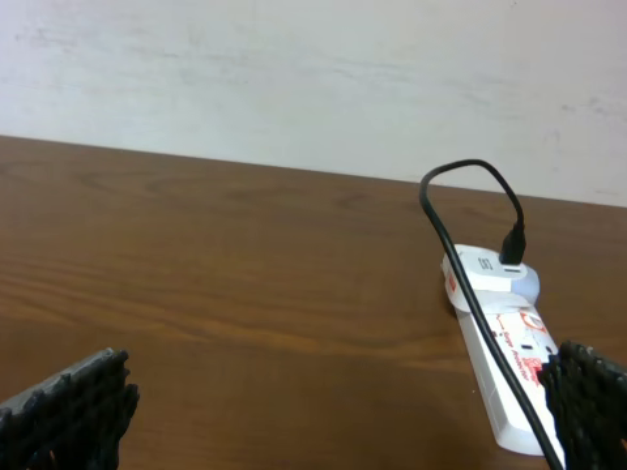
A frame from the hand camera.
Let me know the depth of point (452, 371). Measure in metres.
0.317 metres, roughly.

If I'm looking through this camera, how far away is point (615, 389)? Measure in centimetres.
Estimated at 6.8 centimetres.

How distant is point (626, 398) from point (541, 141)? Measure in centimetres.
Roughly 58.0 centimetres.

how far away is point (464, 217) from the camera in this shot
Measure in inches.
It's about 20.7 inches away.

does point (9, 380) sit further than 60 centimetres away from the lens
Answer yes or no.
no

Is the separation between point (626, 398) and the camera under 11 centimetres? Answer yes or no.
yes

